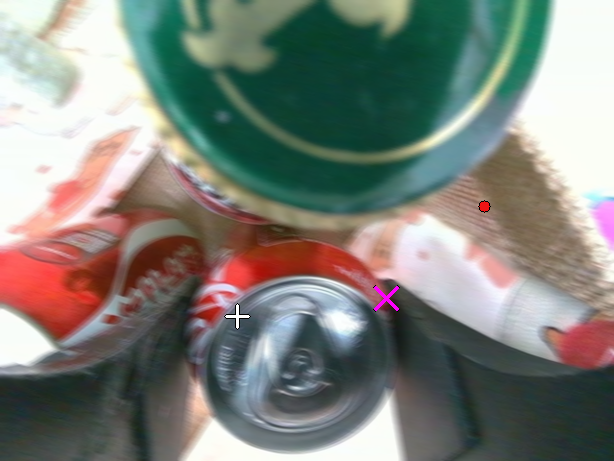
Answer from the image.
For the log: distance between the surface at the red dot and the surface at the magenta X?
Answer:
4.0 cm.
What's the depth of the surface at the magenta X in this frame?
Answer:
11.7 cm.
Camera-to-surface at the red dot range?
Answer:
9.8 cm.
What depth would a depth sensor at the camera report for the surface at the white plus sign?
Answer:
9.8 cm.
